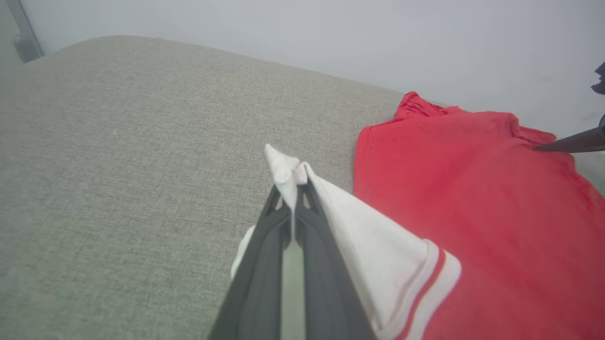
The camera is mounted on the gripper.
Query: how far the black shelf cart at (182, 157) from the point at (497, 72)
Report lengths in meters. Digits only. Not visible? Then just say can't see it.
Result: can't see it
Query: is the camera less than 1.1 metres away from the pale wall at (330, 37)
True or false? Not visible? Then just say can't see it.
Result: True
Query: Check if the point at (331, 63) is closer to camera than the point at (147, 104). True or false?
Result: False
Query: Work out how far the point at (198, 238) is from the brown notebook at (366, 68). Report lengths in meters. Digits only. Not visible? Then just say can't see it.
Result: can't see it
